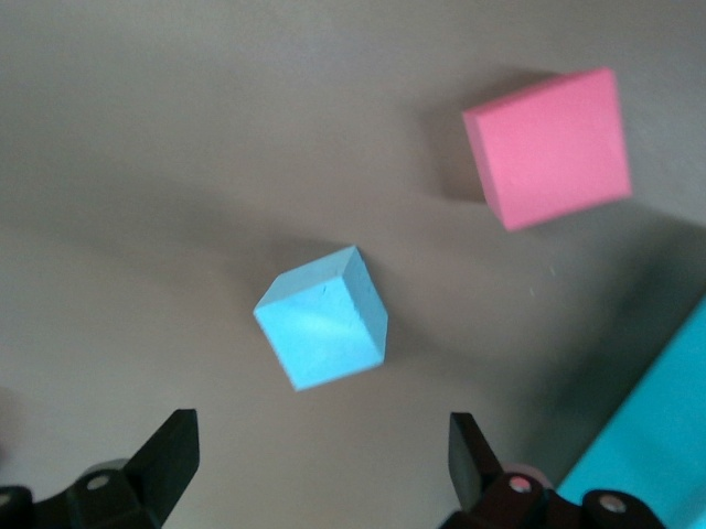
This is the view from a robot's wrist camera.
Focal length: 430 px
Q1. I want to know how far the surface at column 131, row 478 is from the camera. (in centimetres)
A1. About 11.3 cm

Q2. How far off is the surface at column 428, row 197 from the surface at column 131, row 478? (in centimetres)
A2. About 21.7 cm

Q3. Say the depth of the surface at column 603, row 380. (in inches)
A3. About 12.0 in

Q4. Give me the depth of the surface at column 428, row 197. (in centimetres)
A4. About 27.3 cm

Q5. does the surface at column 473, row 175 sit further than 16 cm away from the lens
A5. Yes

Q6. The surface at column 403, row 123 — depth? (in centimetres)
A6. About 25.8 cm

